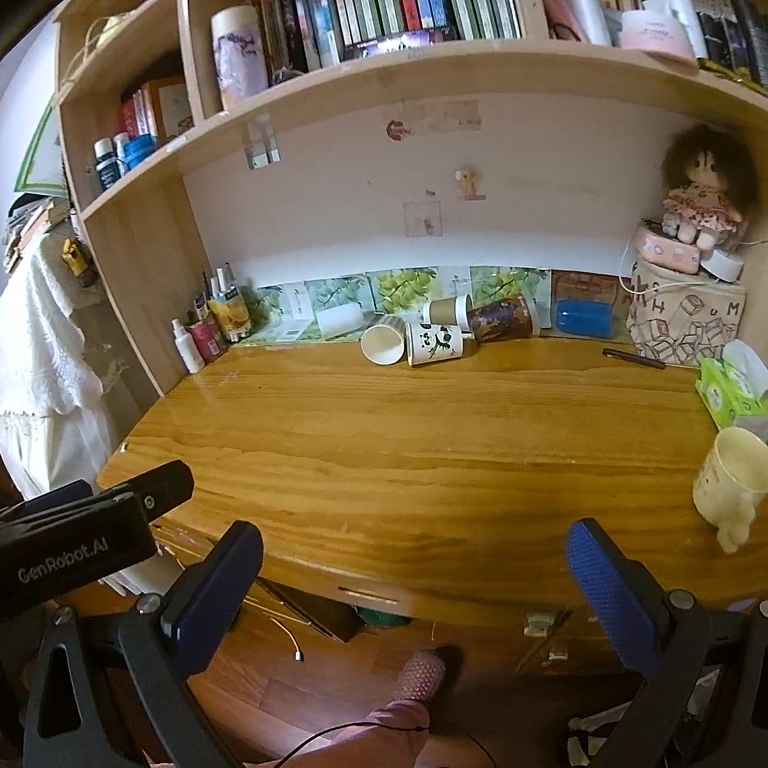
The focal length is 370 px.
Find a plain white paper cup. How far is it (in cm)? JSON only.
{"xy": [381, 342], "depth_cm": 62.1}
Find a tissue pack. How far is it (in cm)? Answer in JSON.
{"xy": [723, 387], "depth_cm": 37.7}
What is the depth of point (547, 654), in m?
0.547
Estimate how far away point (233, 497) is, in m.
0.448
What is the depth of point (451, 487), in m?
0.417
